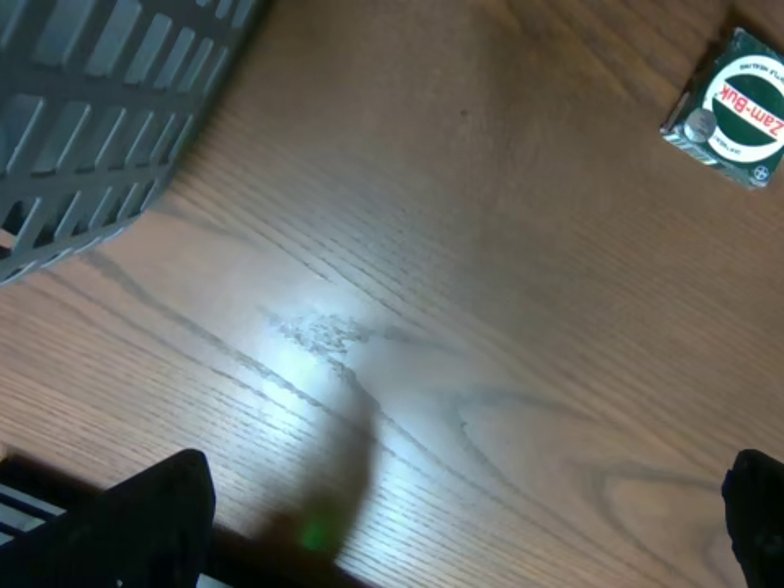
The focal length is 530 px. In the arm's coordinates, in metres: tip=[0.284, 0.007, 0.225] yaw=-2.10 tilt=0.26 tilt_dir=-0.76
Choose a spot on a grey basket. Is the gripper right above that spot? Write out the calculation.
Grey basket: at (80, 79)
Spot straight below the gripper: (439, 271)
Offset right in the picture ≈ -0.111 m
Offset up in the picture ≈ 0.083 m
Picture right, in the arm's axes = (cos(yaw), sin(yaw)) = (cos(-2.10), sin(-2.10)) = (-0.505, -0.863)
Picture up, in the arm's axes = (-sin(yaw), cos(yaw)) = (0.863, -0.505)
Move = offset right × picture right + offset up × picture up = -0.111 × (-0.505, -0.863) + 0.083 × (0.863, -0.505) = (0.128, 0.054) m
Target = tip + move = (0.284, 0.007) + (0.128, 0.054) = (0.412, 0.061) m
Distance to move = √(0.128² + 0.054²) = 0.139 m
Lined up (within 0.02 m)? 0.139 ≥ 0.02, so no
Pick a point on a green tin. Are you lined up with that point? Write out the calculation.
Green tin: at (748, 100)
Spot straight below the gripper: (439, 271)
Offset right in the picture ≈ 0.167 m
Offset up in the picture ≈ 0.100 m
Picture right, in the arm's axes = (cos(yaw), sin(yaw)) = (cos(-2.10), sin(-2.10)) = (-0.505, -0.863)
Picture up, in the arm's axes = (-sin(yaw), cos(yaw)) = (0.863, -0.505)
Move = offset right × picture right + offset up × picture up = 0.167 × (-0.505, -0.863) + 0.100 × (0.863, -0.505) = (0.002, -0.195) m
Target = tip + move = (0.284, 0.007) + (0.002, -0.195) = (0.286, -0.188) m
Distance to move = √(0.002² + (-0.195)²) = 0.195 m
Lined up (within 0.02 m)? 0.195 ≥ 0.02, so no
